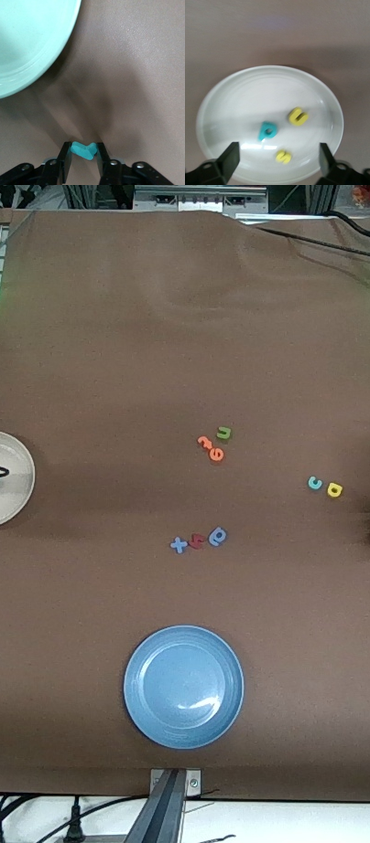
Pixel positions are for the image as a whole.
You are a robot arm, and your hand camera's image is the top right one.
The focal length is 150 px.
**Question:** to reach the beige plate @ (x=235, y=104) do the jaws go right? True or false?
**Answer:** false

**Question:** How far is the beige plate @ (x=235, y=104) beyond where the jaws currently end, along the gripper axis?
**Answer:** 1.9 in

